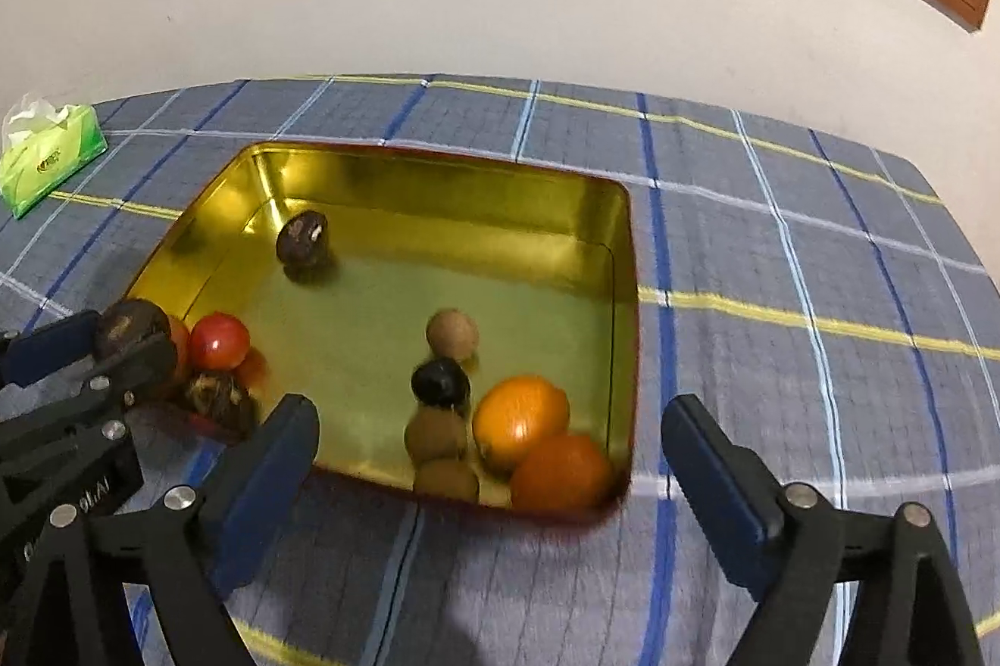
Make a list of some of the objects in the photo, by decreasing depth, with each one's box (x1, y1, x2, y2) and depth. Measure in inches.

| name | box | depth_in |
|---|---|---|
| gold metal tray | [128, 142, 638, 490] | 10.5 |
| black round fruit | [276, 210, 329, 271] | 9.6 |
| red tomato | [189, 312, 250, 371] | 7.6 |
| black round fruit | [411, 358, 470, 410] | 7.4 |
| black round fruit | [185, 372, 256, 438] | 6.9 |
| orange fruit | [472, 375, 570, 475] | 6.7 |
| orange fruit | [510, 434, 614, 513] | 5.7 |

